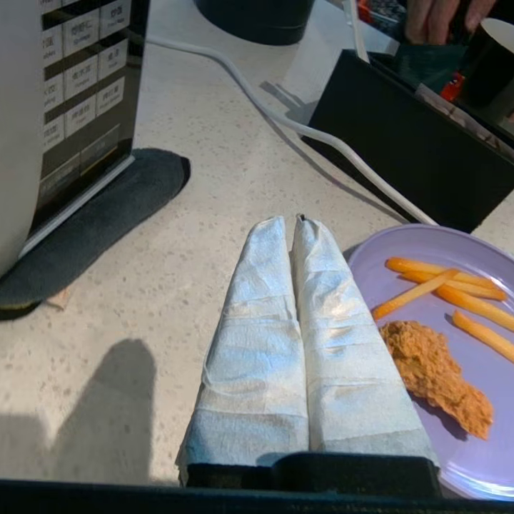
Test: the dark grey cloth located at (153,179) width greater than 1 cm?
Yes.
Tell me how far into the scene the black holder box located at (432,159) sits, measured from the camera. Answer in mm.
361 mm.
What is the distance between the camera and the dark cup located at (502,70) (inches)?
17.3 in.
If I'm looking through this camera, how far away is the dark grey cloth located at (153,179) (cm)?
30.9 cm.
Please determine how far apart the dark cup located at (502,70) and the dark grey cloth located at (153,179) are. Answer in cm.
36.2 cm.
